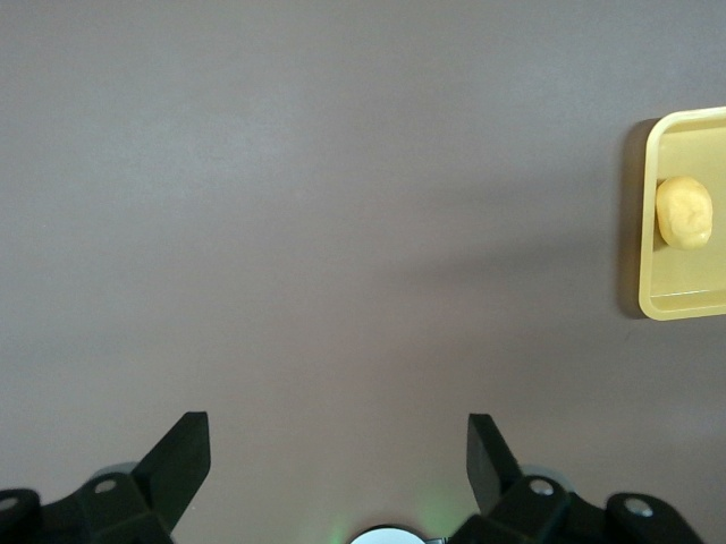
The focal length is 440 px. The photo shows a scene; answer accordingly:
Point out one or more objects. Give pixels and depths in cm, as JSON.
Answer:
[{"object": "potato", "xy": [684, 213], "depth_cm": 52.3}]

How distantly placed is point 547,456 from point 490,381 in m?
0.151

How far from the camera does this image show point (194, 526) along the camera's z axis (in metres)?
0.666

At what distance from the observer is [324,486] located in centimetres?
65.0

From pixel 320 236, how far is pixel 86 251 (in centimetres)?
30.4

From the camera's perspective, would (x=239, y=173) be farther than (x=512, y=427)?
No

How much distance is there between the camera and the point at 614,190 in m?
0.551

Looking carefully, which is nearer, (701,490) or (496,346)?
(496,346)

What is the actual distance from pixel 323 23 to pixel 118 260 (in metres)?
0.390

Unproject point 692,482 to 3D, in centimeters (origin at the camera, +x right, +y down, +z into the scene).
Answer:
(48.4, 30.5, 64.8)

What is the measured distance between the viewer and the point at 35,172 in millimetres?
541

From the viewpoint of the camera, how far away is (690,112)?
0.515 meters

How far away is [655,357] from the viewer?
602mm

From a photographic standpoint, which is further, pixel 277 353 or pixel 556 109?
pixel 277 353

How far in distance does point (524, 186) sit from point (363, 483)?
0.476 metres

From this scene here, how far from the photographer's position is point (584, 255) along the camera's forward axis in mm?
570

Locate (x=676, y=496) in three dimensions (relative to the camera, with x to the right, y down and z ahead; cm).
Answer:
(46.5, 33.0, 65.3)

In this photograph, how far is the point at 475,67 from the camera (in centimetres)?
51.6
